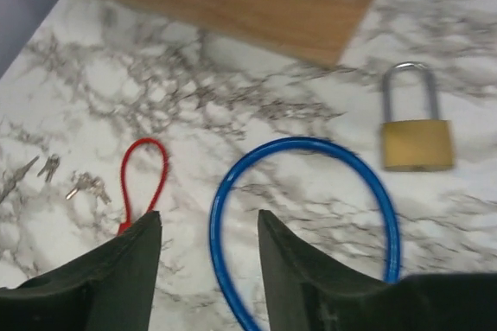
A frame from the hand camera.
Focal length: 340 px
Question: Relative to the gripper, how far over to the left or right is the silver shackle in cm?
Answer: 19.9 centimeters to the right.

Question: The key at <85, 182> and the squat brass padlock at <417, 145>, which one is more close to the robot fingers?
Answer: The squat brass padlock.

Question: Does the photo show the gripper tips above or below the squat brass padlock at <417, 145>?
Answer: Below.

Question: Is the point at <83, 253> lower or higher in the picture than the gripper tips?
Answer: Lower.

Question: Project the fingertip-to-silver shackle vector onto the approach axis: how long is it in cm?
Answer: Approx. 22.4 centimeters.

